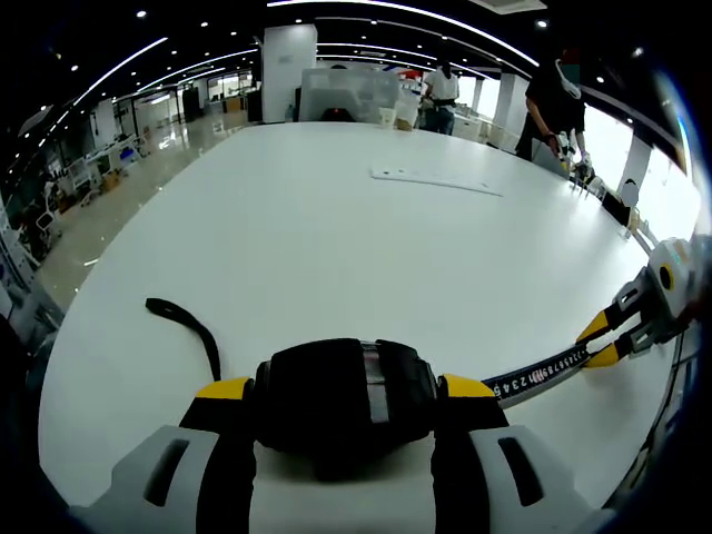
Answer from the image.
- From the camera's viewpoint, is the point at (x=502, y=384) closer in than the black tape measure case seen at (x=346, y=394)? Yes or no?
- No.
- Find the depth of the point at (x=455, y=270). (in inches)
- I'd estimate 9.9 inches.
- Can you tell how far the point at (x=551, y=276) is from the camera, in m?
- The depth is 0.259 meters.
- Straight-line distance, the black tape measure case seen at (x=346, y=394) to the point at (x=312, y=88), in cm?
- roughly 118.1 centimeters
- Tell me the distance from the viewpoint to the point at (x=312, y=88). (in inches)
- Close to 32.7 inches.
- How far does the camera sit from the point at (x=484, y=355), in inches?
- Depth: 6.9 inches.
